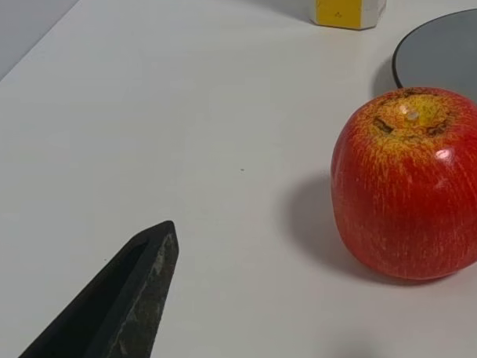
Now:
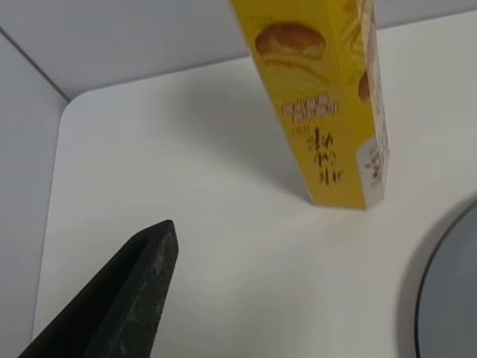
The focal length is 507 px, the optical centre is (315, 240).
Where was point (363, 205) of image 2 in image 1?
[358, 25]
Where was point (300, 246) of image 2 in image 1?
[298, 41]
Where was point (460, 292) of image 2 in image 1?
[439, 59]
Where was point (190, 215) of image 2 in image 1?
[204, 19]
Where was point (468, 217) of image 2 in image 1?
[452, 20]
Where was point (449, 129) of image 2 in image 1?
[440, 7]
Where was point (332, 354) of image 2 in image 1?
[312, 91]
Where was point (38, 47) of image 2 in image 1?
out of view
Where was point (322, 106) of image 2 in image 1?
out of view
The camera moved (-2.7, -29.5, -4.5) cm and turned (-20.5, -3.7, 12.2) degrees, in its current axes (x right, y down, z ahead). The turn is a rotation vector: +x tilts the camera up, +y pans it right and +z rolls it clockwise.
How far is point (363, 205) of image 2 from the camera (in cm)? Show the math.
In image 1: (358, 25)
Lens distortion: small
Without the rotation = (358, 25) rotated by (20.5, 3.7, -12.2) degrees = (325, -252)
Shift in y = -252 - 205 = -457 px
Pixels from centre = -252 - 240 = -492 px
Depth = (focal length * move down - pixels from centre * move ahead) / shift = (507 * (-29.5) - (-492) * (-4.5)) / (-457) = (-14956.5 - 2214) / (-457) = -17170.5 / (-457) = 37.6 cm
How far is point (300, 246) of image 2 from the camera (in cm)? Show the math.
In image 1: (298, 41)
Lens distortion: small
Without the rotation = (298, 41) rotated by (20.5, 3.7, -12.2) degrees = (256, -205)
Shift in y = -205 - 246 = -451 px
Pixels from centre = -205 - 240 = -445 px
Depth = (focal length * move down - pixels from centre * move ahead) / shift = (507 * (-29.5) - (-445) * (-4.5)) / (-451) = (-14956.5 - 2002.5) / (-451) = -16959 / (-451) = 37.6 cm
